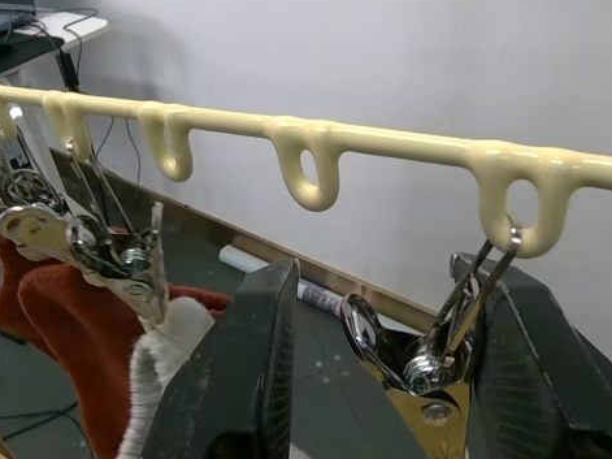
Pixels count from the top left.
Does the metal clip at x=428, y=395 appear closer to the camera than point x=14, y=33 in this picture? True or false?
true
